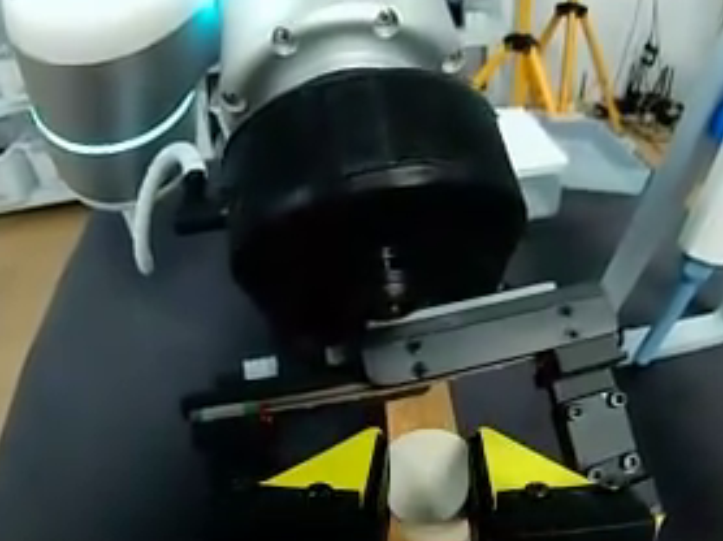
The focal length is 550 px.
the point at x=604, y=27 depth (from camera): 2170 millimeters
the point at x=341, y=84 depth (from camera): 104 millimeters
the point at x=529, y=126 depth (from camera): 550 millimeters
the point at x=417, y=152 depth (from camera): 97 millimeters
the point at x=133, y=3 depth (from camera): 192 millimeters
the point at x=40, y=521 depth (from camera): 328 millimeters
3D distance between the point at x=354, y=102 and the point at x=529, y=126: 498 millimeters
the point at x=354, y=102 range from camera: 102 millimeters
